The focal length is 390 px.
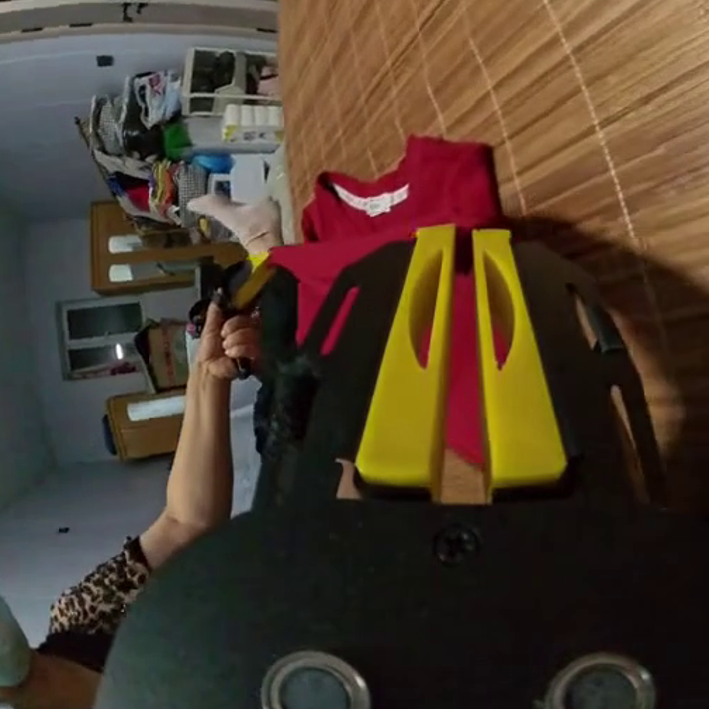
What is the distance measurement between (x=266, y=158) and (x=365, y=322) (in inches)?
96.15

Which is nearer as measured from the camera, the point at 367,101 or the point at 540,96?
the point at 540,96

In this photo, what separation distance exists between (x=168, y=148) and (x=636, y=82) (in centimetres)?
247.6

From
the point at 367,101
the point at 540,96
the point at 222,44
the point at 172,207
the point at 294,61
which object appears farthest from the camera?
the point at 172,207

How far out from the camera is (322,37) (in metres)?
0.37

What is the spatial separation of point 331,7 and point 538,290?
18.26 inches

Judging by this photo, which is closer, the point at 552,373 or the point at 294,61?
the point at 552,373

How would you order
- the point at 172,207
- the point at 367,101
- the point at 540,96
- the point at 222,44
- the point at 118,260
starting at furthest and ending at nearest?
the point at 118,260 > the point at 172,207 > the point at 222,44 > the point at 367,101 > the point at 540,96

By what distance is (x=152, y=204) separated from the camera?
2.16 meters

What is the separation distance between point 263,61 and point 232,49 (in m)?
0.20

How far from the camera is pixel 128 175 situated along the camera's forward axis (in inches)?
94.06

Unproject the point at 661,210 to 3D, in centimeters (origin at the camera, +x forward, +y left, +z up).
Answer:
(10.7, -11.3, 4.9)

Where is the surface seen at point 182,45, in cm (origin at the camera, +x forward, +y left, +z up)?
(167.2, 109.2, 156.4)

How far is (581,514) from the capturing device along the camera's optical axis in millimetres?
50

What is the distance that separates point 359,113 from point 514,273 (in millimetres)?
309

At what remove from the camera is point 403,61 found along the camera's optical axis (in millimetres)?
239

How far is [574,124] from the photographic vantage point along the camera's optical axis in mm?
130

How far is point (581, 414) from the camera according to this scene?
0.212ft

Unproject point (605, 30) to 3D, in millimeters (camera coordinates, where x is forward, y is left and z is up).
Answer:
(97, -97, 129)

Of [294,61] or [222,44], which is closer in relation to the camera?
[294,61]

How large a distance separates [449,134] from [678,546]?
24.0 centimetres

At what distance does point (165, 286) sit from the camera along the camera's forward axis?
13.967 ft

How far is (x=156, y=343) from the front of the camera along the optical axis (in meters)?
3.75
